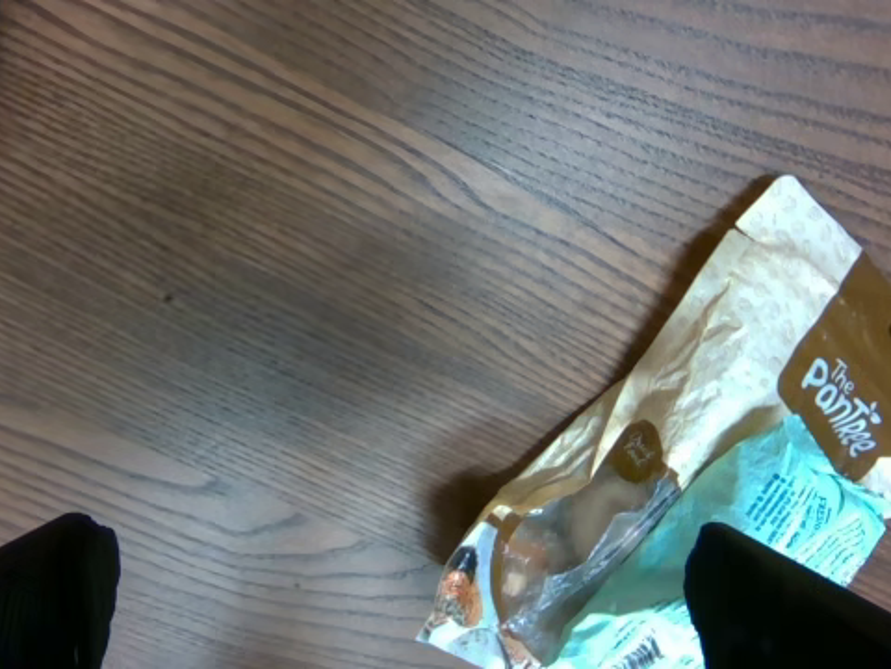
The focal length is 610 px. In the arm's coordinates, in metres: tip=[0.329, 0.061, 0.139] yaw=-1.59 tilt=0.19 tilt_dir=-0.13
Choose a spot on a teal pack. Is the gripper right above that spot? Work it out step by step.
Teal pack: pixel (771, 491)
Where the gripper would land: (385, 325)
Error right in the picture ≈ 0.128 m
Error up in the picture ≈ -0.044 m
Picture right, in the arm's axes = (cos(yaw), sin(yaw)) = (cos(-1.59), sin(-1.59)) = (-0.019, -1.000)
Picture up, in the arm's axes = (-sin(yaw), cos(yaw)) = (1.000, -0.019)
Move = error right × picture right + error up × picture up = 0.128 × (-0.019, -1.000) + (-0.044) × (1.000, -0.019) = (-0.046, -0.127) m
New position = tip + move = (0.329, 0.061) + (-0.046, -0.127) = (0.283, -0.066) m
Distance to move = √((-0.046)² + (-0.127)²) = 0.135 m
Lined up (within 0.02 m)? 0.135 ≥ 0.02, so no
